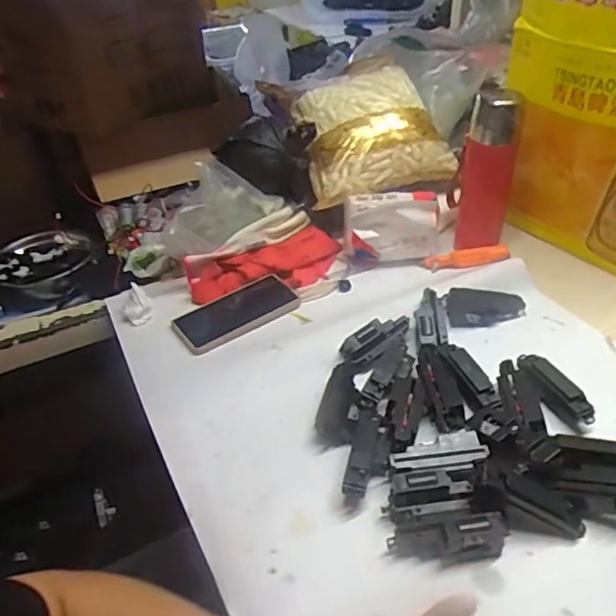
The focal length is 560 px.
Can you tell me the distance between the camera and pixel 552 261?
2.796 feet

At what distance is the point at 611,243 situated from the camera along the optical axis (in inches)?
30.97

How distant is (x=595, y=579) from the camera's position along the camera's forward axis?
1.549ft

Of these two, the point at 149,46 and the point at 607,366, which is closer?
the point at 607,366

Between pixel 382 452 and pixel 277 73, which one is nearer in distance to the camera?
pixel 382 452

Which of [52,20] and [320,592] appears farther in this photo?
[52,20]

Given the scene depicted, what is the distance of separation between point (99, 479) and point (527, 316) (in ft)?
3.00

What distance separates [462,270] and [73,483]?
2.901ft

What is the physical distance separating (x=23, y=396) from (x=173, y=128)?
601 millimetres

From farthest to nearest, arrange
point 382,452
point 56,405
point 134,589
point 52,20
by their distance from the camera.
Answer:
point 56,405, point 52,20, point 382,452, point 134,589

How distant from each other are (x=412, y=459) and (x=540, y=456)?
0.12m

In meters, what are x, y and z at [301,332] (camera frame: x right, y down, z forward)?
(-0.008, 0.031, 0.730)

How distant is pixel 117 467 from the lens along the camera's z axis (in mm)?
1192

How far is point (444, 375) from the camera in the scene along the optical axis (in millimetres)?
650

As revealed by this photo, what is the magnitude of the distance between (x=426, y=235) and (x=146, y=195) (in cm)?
43.5

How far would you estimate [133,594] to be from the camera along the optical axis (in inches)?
15.73

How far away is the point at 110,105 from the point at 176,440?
1.833ft

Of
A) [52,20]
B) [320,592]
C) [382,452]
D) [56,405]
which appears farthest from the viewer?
[56,405]

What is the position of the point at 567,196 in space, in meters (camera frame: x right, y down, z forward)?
(0.365, -0.157, 0.794)

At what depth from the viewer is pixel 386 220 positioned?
798 millimetres

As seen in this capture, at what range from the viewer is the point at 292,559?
508 millimetres

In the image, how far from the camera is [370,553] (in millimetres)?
508

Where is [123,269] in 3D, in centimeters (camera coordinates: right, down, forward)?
(-26.5, -5.6, 81.4)
